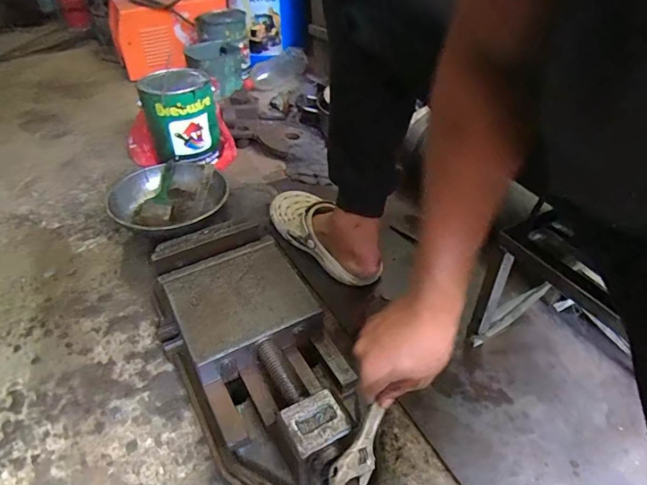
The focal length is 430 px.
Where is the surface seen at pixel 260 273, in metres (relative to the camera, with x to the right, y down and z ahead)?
(-0.094, 0.046, 0.620)

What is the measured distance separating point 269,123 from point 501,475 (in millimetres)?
1027

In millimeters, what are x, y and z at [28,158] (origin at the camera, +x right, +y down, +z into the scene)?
(-859, -244, 1206)

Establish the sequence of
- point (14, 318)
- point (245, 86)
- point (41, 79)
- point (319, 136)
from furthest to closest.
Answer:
point (41, 79)
point (245, 86)
point (319, 136)
point (14, 318)

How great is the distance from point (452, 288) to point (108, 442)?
49.4 centimetres

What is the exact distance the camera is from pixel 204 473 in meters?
0.516

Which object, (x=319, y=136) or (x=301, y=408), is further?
(x=319, y=136)

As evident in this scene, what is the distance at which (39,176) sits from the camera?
3.652 ft

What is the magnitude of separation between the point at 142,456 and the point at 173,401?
3.21 inches

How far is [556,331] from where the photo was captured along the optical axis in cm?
69.8

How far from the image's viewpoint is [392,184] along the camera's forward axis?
0.654 metres

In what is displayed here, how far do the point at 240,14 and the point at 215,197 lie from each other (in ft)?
2.826

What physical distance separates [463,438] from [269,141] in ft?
2.917

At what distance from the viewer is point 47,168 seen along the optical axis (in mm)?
1141

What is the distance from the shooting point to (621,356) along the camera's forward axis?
0.648 m

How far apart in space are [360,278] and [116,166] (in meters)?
0.806

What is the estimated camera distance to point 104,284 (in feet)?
2.554

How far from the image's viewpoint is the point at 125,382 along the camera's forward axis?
618 mm

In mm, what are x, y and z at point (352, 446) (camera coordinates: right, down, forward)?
(29, 202, 416)

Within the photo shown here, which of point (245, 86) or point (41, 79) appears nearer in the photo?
point (245, 86)

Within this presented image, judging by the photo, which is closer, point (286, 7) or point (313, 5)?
point (313, 5)

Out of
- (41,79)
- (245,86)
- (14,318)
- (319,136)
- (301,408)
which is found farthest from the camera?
(41,79)

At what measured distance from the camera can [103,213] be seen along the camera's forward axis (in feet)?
3.144
